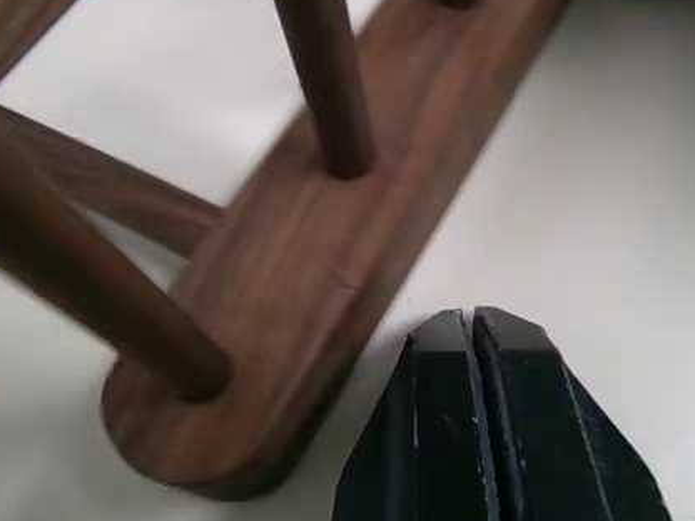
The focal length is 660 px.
- Guess how far point <620, 361> is from the lens. In m, please. No need to be exact.
- Point <620, 361> sits about 0.10 meters away.
- How far into the scene is point <269, 468>, counting from the camera? In m, please. No need to be exact.
- The depth is 0.09 meters.
- Please report the distance between the lens and point <580, 236>. In m, please. No need to be exact.
- Looks like 0.11 meters.
- Which object has the greater depth, point <27, 117> or point <403, 39>?
- Point <27, 117> is the more distant one.
- Find the depth of point <475, 20>. In m, please. No need to be exact.
- 0.12 meters or so.
- How far away from the viewer does point <538, 12> sit? In m, please. No need to be exact.
- Looks like 0.12 meters.
